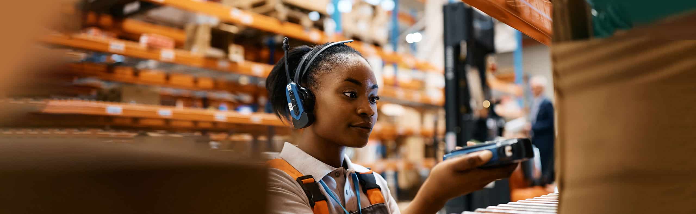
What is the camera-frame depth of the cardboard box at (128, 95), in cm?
264.1
